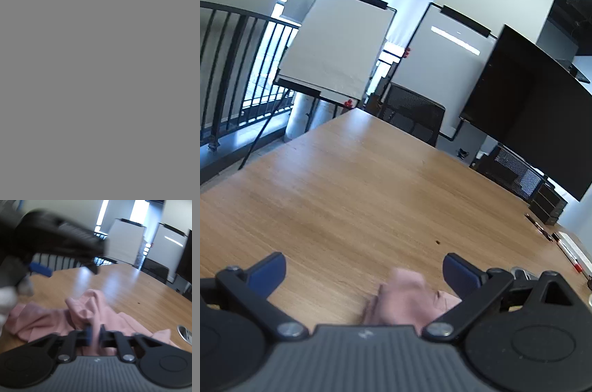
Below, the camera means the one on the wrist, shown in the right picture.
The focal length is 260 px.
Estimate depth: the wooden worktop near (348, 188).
0.349 m

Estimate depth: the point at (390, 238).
0.301 m

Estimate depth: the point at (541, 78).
1.213 m

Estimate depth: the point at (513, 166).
1.521 m

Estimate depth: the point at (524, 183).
1.561 m

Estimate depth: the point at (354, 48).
1.261 m

